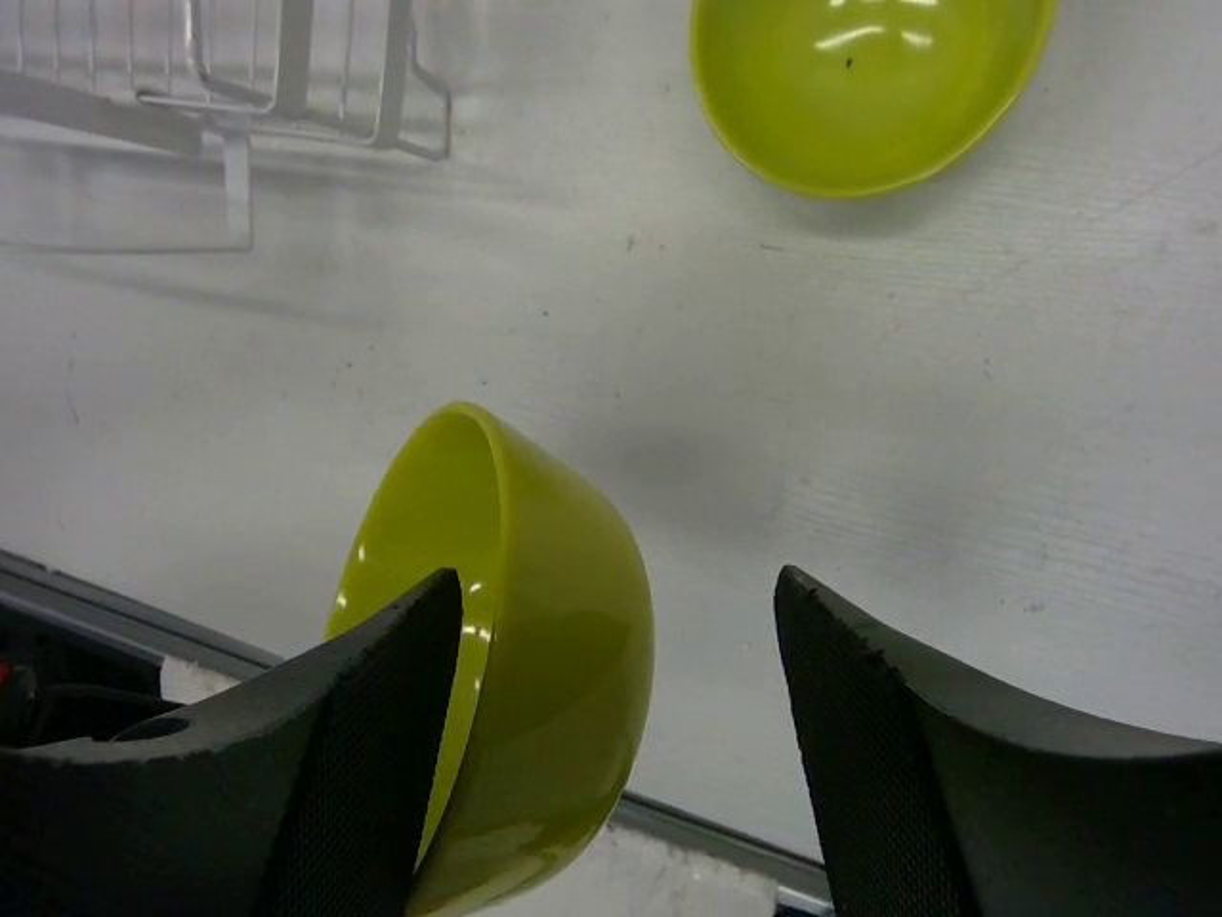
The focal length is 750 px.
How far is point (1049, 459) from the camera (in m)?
0.289
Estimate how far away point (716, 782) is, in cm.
36.4
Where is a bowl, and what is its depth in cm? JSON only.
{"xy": [833, 96], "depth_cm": 28.1}
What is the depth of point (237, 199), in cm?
33.2
